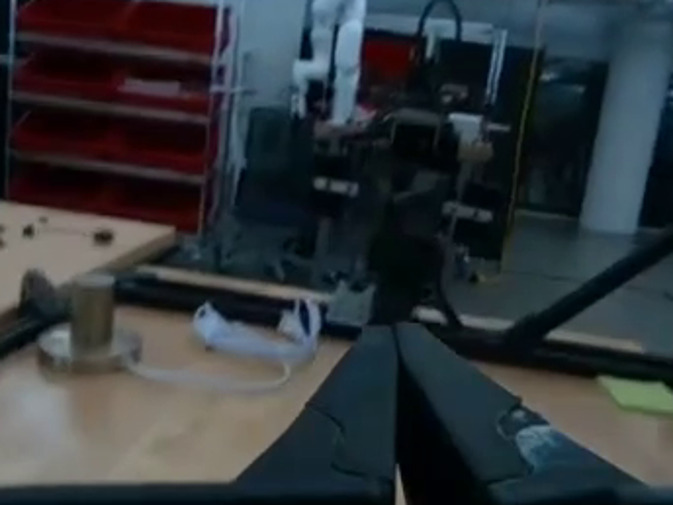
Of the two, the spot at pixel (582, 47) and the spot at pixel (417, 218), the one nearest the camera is the spot at pixel (417, 218).
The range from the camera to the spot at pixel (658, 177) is 492.5 centimetres.
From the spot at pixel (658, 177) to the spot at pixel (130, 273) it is 498.2 centimetres.
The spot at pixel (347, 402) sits 7.5 centimetres from the camera.
